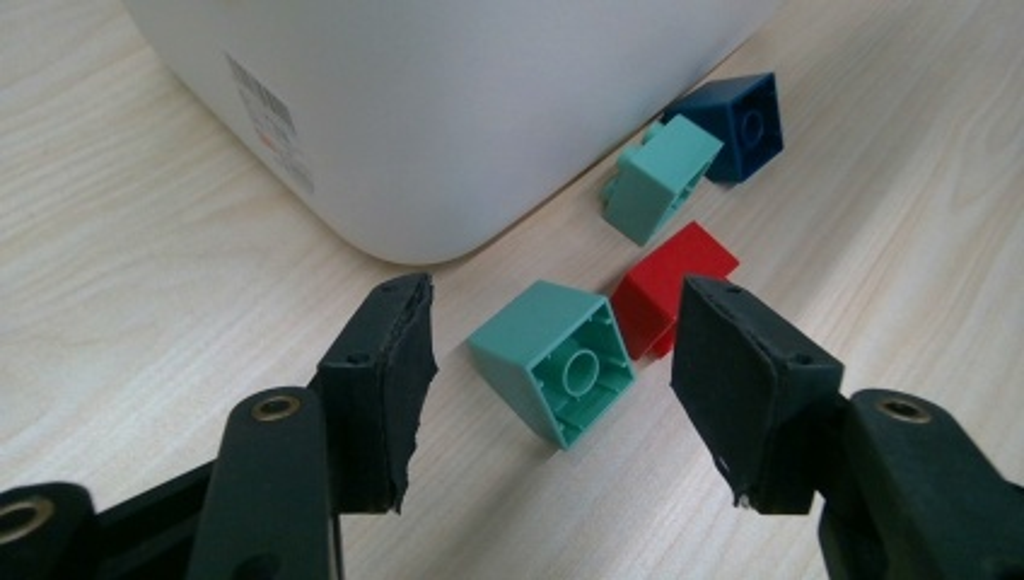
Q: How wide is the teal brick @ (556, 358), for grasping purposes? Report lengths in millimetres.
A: 41 millimetres
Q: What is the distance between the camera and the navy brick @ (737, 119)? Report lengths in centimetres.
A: 19.7 centimetres
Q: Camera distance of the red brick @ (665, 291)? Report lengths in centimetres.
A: 14.5 centimetres
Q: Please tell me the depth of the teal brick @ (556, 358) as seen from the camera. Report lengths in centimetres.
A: 14.2 centimetres
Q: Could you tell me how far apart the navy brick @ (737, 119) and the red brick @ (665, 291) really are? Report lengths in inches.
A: 3.7 inches
